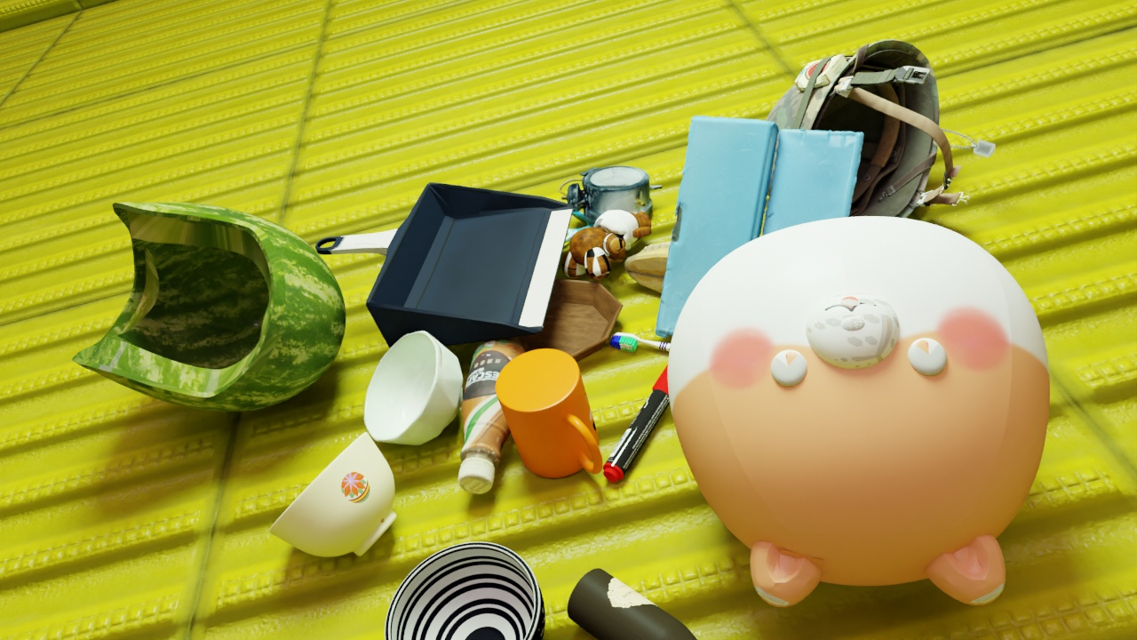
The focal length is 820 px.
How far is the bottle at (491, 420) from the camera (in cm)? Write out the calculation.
Opposite edges: (499, 340), (470, 494)
True size ≈ 15.3 cm
Apparent size = √((499 - 470)² + (494 - 340)²) = 157 px
Distance from the camera = focal length × true size / apparent size = 820 × 15.3 / 157 = 79.9 cm
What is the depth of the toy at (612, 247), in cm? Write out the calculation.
Opposite edges: (572, 277), (640, 212)
True size ≈ 11.1 cm
Apparent size = √((640 - 572)² + (277 - 212)²) = 94 px
Distance from the camera = focal length × true size / apparent size = 820 × 11.1 / 94 = 96.8 cm
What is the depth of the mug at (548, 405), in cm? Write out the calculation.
Opposite edges: (529, 350), (565, 477)
True size ≈ 12.0 cm
Apparent size = √((565 - 529)² + (477 - 350)²) = 132 px
Distance from the camera = focal length × true size / apparent size = 820 × 12.0 / 132 = 74.5 cm
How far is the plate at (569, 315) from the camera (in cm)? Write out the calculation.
Opposite edges: (516, 341), (621, 303)
True size ≈ 12.3 cm
Apparent size = √((621 - 516)² + (341 - 303)²) = 112 px
Distance from the camera = focal length × true size / apparent size = 820 × 12.3 / 112 = 90.1 cm
